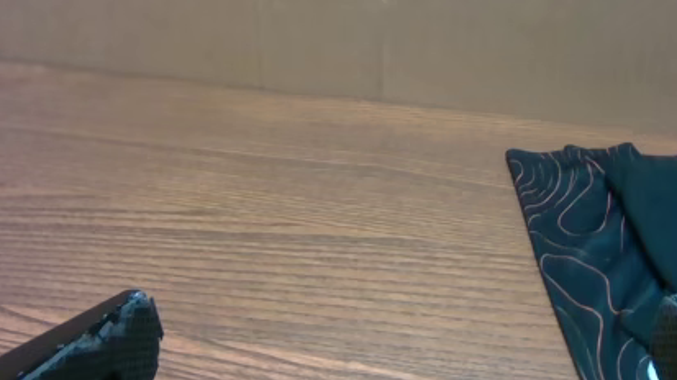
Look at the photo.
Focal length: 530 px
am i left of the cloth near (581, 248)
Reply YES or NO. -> YES
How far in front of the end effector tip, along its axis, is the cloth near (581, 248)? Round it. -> That'd be 0.26 meters.
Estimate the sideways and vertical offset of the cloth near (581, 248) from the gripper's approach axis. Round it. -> You'd move 0.13 meters to the right and 0.18 meters down.
